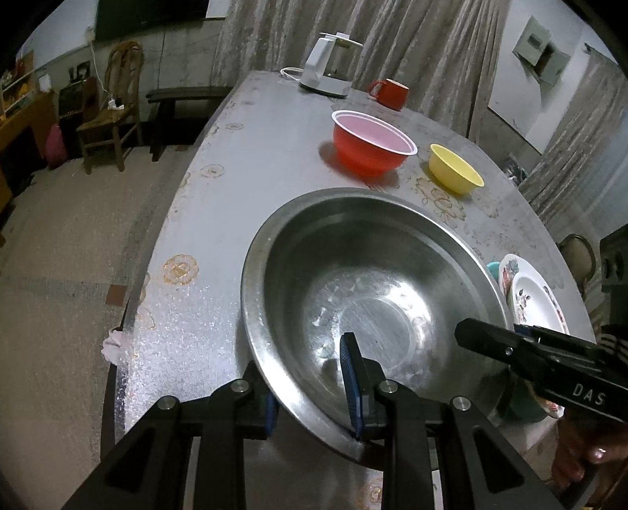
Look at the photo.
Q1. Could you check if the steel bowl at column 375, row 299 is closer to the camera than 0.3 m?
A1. yes

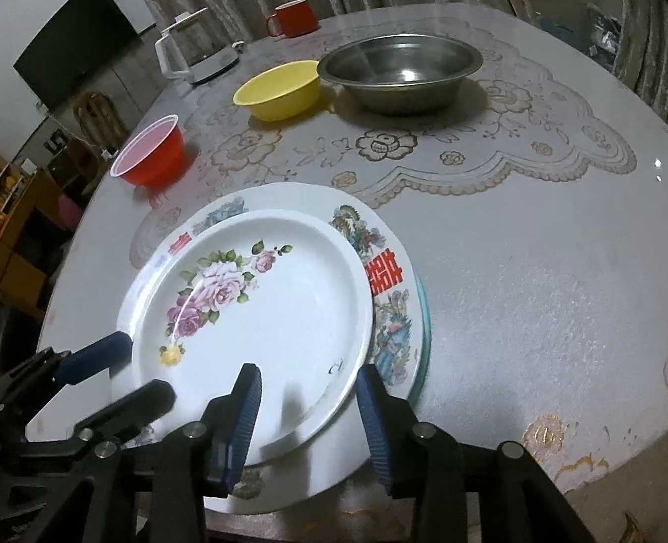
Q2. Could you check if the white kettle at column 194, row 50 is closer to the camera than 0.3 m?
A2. no

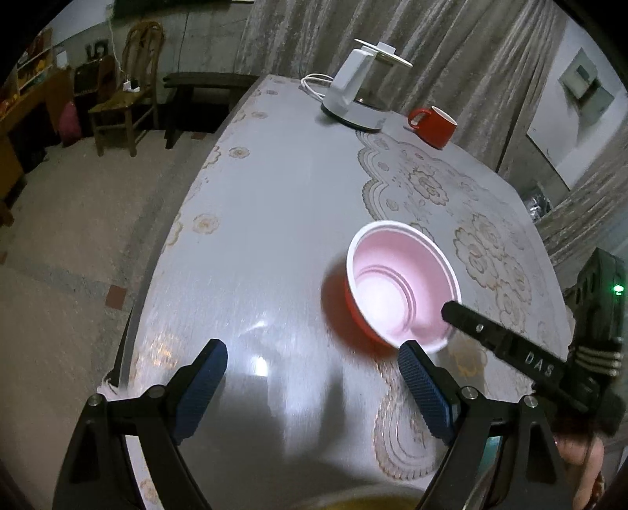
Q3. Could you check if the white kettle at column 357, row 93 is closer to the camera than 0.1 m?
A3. no

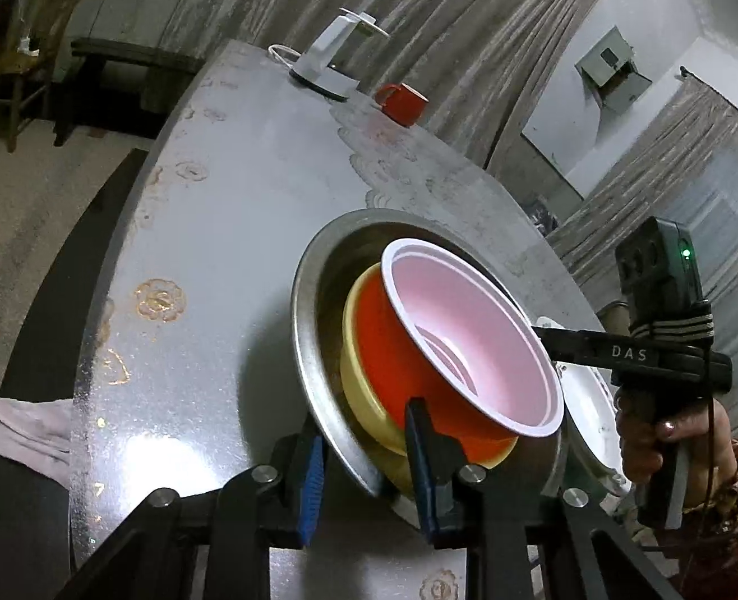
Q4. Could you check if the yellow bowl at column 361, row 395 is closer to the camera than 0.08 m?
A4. no

